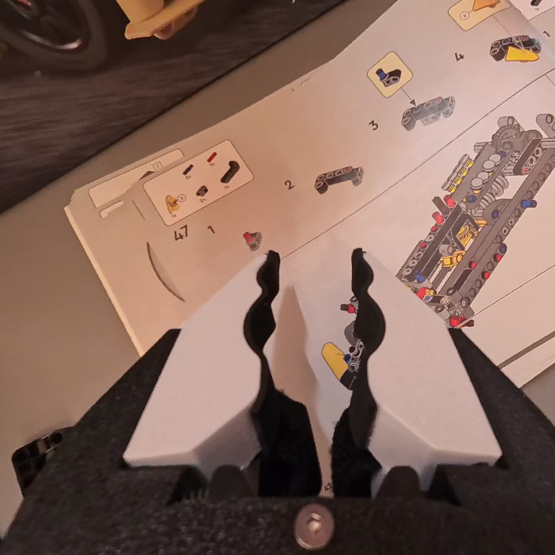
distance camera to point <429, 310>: 9.6 centimeters.
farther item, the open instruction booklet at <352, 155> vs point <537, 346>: The open instruction booklet at <352, 155>.
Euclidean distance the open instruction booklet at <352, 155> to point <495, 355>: 12.7 centimeters.
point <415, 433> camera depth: 6.2 centimeters.
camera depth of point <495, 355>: 14.6 centimeters.
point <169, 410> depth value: 7.4 centimeters.
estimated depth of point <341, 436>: 15.1 centimeters.
